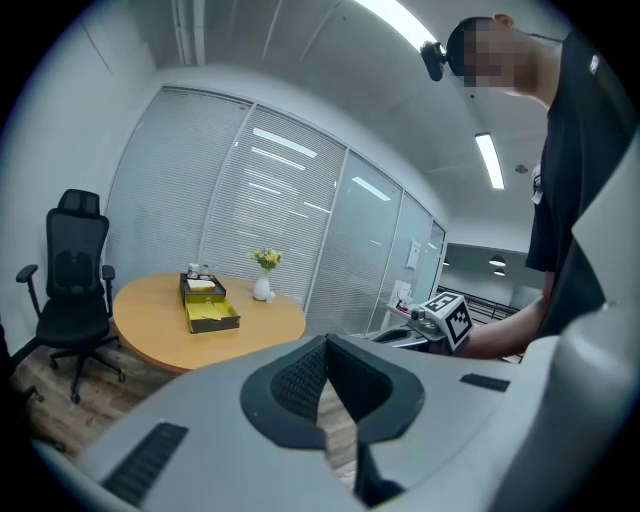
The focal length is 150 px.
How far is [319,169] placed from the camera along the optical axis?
1.46 meters

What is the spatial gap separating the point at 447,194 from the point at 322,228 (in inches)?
130.01

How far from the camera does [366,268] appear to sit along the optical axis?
193.6cm

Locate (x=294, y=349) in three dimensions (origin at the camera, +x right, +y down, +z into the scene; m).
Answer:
(-0.019, 0.062, 0.091)

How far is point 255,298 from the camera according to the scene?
0.88 meters

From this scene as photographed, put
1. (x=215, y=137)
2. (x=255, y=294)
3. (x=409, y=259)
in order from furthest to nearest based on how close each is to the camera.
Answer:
(x=409, y=259) → (x=215, y=137) → (x=255, y=294)

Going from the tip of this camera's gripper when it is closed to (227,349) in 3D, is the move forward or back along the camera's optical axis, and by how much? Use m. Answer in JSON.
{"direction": "forward", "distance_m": 0.292}

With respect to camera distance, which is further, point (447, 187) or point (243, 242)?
point (447, 187)

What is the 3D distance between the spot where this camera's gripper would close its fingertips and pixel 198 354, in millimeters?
498

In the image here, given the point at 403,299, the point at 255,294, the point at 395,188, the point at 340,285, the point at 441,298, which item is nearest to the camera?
the point at 441,298

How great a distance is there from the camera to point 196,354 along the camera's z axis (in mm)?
323

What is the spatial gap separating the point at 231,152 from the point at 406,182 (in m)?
2.40

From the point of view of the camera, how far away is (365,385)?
0.07 metres

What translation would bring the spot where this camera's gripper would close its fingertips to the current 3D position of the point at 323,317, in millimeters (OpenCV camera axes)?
(2, 686, 1647)

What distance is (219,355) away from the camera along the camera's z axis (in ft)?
1.19

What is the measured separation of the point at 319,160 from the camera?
144.3 cm

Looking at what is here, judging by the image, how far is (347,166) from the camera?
1.60 m

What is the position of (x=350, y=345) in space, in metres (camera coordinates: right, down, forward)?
(0.020, 0.063, 0.097)

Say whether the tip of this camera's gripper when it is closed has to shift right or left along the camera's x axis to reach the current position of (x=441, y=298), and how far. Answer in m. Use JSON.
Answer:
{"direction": "right", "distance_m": 0.211}

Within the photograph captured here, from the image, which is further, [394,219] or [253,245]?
[394,219]

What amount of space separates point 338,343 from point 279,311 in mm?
799

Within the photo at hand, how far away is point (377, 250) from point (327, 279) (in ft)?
2.70

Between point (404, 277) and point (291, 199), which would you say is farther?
point (404, 277)

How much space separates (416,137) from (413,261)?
213.0cm

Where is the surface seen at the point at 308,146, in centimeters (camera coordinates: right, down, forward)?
(-14.8, -115.7, 136.7)

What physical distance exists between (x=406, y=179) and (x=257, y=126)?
2.20 m

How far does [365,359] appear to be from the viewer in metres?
0.08
